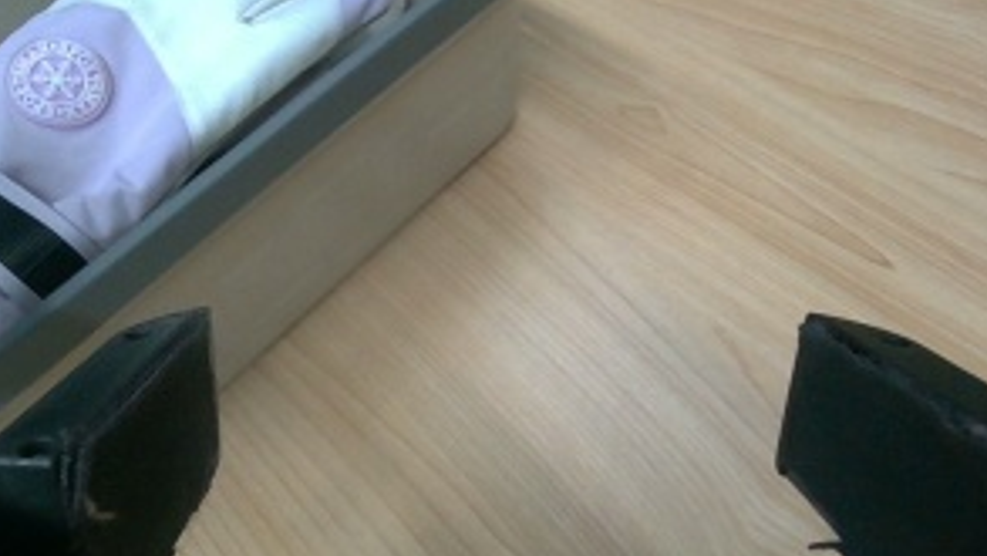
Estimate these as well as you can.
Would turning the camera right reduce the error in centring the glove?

no

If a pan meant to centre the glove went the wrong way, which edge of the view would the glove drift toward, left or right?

left

